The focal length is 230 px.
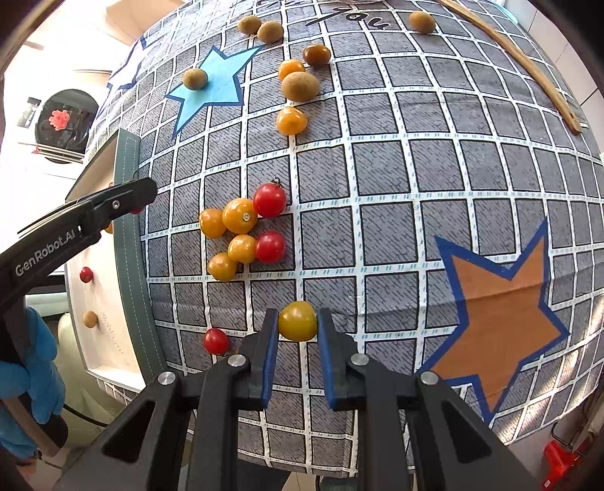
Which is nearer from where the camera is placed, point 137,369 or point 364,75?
point 364,75

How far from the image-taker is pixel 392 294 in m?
0.132

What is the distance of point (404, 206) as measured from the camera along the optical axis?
13.1 centimetres

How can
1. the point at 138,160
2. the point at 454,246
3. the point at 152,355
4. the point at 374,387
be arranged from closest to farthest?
the point at 374,387, the point at 454,246, the point at 152,355, the point at 138,160

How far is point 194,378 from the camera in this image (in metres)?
0.070

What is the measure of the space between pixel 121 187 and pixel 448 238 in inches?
8.03

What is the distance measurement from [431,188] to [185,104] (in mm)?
246

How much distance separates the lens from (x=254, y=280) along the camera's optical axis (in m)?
0.162

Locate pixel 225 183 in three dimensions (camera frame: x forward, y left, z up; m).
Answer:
(0.170, 0.055, 0.058)

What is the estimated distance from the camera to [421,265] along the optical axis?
0.127 metres

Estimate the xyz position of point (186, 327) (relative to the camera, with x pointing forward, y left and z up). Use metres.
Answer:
(0.182, 0.097, -0.062)

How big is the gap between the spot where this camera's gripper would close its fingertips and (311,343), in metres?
0.029

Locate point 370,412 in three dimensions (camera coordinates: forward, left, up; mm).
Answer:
(52, -21, -43)

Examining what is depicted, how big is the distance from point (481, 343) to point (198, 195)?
0.242 m

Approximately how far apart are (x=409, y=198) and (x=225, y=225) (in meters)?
0.121

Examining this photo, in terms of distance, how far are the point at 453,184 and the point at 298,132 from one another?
11.1 centimetres

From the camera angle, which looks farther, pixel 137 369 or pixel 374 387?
pixel 137 369

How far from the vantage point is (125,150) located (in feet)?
0.620

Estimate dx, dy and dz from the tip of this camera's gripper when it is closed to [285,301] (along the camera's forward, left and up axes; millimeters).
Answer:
(24, 8, 7)

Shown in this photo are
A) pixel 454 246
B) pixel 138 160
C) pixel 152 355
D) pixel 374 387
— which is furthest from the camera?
pixel 138 160

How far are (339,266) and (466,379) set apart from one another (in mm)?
126

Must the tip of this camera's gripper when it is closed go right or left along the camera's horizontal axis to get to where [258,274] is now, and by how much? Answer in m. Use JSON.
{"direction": "left", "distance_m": 0.028}

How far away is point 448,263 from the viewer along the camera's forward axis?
122 mm

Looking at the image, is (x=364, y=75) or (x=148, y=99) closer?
(x=364, y=75)

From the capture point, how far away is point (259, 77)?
0.162 m

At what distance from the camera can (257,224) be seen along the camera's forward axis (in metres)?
0.159

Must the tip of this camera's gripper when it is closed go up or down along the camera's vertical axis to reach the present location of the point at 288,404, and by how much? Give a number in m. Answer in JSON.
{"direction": "down", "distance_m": 0.077}
